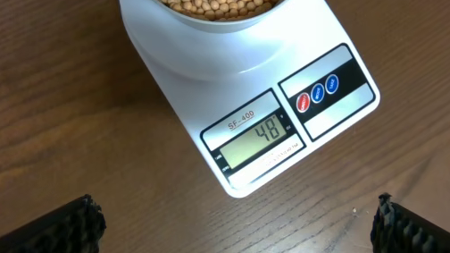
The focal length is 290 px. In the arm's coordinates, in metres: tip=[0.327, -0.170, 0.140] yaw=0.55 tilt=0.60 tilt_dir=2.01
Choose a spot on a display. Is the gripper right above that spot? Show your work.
Display: at (268, 132)
Where the gripper would land: (224, 183)
Gap right in the picture ≈ 0.032 m
Gap up in the picture ≈ 0.039 m
Picture right, in the arm's axes = (cos(yaw), sin(yaw)) = (cos(0.55), sin(0.55)) = (0.853, 0.523)
Picture up, in the arm's axes = (-sin(yaw), cos(yaw)) = (-0.523, 0.853)
Move = gap right · picture right + gap up · picture up = 0.032 · (0.853, 0.523) + 0.039 · (-0.523, 0.853) = (0.007, 0.050) m
Goal = tip + move = (0.327, -0.170) + (0.007, 0.050) = (0.334, -0.120) m
Distance to move = √(0.007² + 0.050²) = 0.050 m
Lined up (within 0.02 m)? 0.050 ≥ 0.02, so no
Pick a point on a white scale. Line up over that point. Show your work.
White scale: at (268, 87)
Where the gripper would land: (224, 183)
Gap right in the picture ≈ 0.032 m
Gap up in the picture ≈ 0.074 m
Picture right, in the arm's axes = (cos(yaw), sin(yaw)) = (cos(0.55), sin(0.55)) = (0.853, 0.523)
Picture up, in the arm's axes = (-sin(yaw), cos(yaw)) = (-0.523, 0.853)
Move = gap right · picture right + gap up · picture up = 0.032 · (0.853, 0.523) + 0.074 · (-0.523, 0.853) = (-0.011, 0.080) m
Goal = tip + move = (0.327, -0.170) + (-0.011, 0.080) = (0.316, -0.090) m
Distance to move = √((-0.011)² + 0.080²) = 0.081 m
Lined up before moving (within 0.02 m)? 0.081 ≥ 0.02, so no
